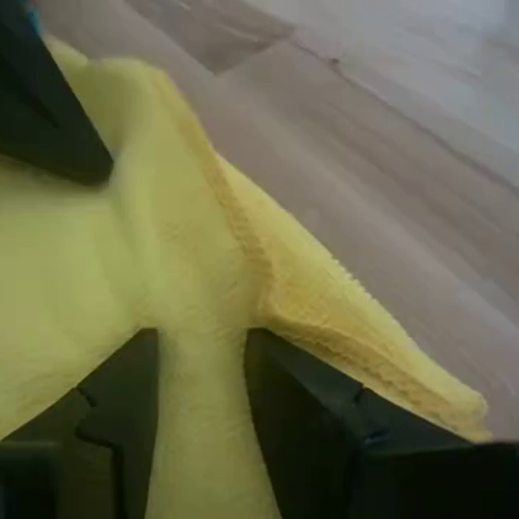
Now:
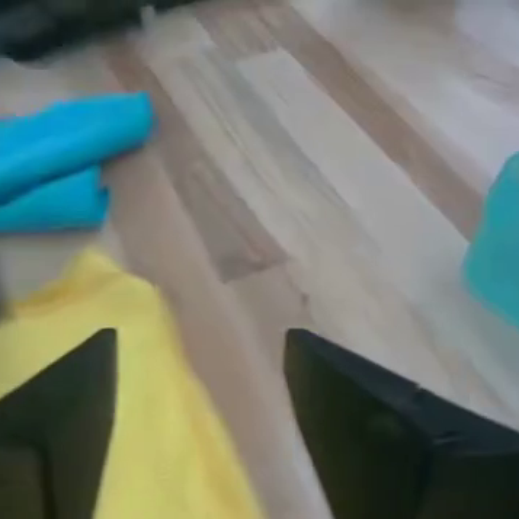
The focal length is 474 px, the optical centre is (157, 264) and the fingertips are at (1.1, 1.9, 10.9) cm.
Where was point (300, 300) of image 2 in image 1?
[328, 64]
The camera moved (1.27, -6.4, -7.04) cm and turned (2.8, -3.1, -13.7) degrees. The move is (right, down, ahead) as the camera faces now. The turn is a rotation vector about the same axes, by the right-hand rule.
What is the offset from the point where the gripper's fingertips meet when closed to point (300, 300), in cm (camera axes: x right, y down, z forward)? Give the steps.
In image 1: (328, 64)
Lens distortion: small
Without the rotation = (328, 64) rotated by (-2.8, 3.1, 13.7) degrees = (395, 135)
Disparity in y = 135 - 300 = -165 px
Pixels from centre = 135 - 264 = -129 px
Depth = (focal length * move down - pixels from centre * move ahead) / disparity = (474 * (-6.4) - (-129) * (-7.04)) / (-165) = (-3033.6 - 908.16) / (-165) = -3941.76 / (-165) = 23.9 cm
Right of the camera = (x - centre x) * depth / focal length = (300 - 157) * 23.9 / 474 = 7.2 cm
Down from the camera = (y - centre y) * depth / focal length = (300 - 264) * 23.9 / 474 = 1.8 cm
From the fingertips = (right, down, depth) - fingertips = (7.2, 1.8, 23.9) - (1.1, 1.9, 10.9) = (6.1, -0.1, 13.0) cm
Would closing now pinch that exact spot? no
